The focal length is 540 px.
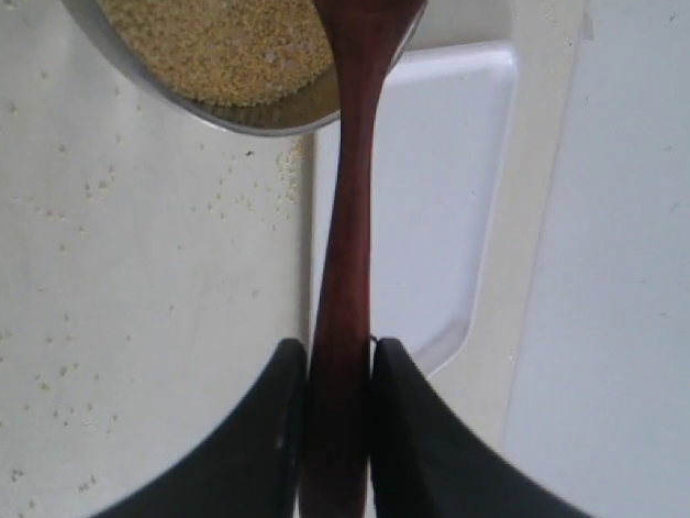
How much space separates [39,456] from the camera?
0.228 meters

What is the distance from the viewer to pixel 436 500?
6.4 centimetres

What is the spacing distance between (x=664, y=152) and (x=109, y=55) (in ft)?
1.475

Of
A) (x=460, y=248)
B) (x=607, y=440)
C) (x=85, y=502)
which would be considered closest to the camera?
(x=85, y=502)

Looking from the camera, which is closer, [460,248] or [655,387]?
[460,248]

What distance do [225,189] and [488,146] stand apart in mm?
238

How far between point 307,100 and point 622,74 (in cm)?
37.6

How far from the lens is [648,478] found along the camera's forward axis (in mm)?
571

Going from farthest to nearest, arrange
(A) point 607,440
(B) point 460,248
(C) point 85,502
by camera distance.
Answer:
1. (A) point 607,440
2. (B) point 460,248
3. (C) point 85,502

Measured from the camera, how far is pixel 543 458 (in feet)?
2.206

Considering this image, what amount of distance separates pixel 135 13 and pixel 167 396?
0.603 ft

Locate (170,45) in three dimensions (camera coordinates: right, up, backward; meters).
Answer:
(-0.050, 0.062, -0.155)

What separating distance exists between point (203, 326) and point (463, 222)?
0.770ft

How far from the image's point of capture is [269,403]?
8.9cm

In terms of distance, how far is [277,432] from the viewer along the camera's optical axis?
0.080 meters

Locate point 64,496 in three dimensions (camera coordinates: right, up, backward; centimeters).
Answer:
(-12.4, -10.5, -24.5)

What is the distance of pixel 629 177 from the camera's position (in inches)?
18.78

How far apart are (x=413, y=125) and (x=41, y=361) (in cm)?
23.4

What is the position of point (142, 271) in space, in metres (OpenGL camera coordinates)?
(-0.086, -0.005, -0.231)

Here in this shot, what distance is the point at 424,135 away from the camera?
345 mm

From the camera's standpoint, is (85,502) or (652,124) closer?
(85,502)

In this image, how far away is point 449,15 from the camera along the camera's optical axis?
32.2cm

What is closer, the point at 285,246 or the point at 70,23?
the point at 70,23
